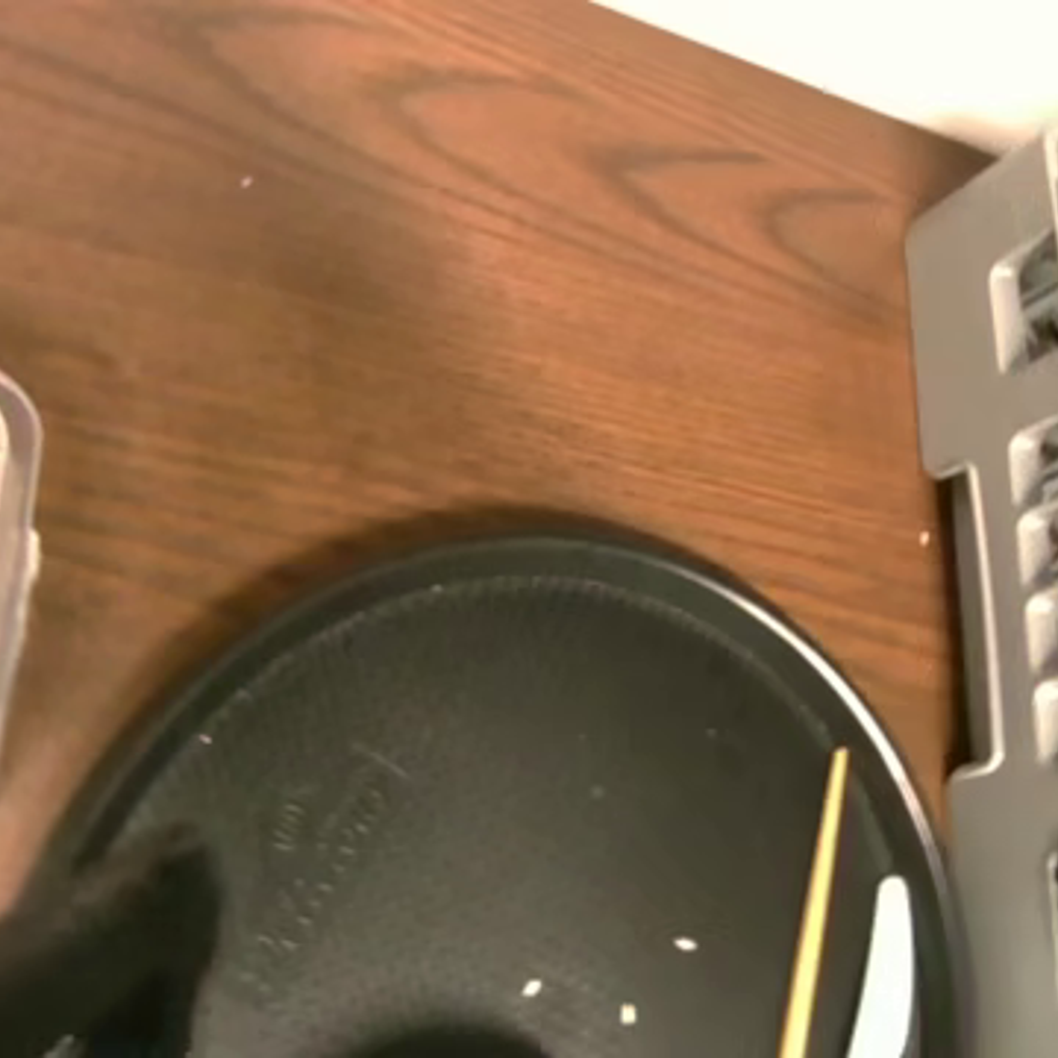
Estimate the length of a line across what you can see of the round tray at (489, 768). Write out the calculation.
Real span ≈ 32.3 cm
Edges: (83, 796), (915, 796)
Span in the image = 915 - 83 = 832 px
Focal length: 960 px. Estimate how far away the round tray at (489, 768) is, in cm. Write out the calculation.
Distance = focal length * real span / span in the image = 960 * 32.3 / 832 = 37.3 cm
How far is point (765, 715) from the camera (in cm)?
41.9
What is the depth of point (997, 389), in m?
0.471
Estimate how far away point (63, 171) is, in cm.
35.9
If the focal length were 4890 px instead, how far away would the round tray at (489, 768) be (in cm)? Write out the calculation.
Distance = focal length * real span / span in the image = 4890 * 32.3 / 832 = 189.8 cm
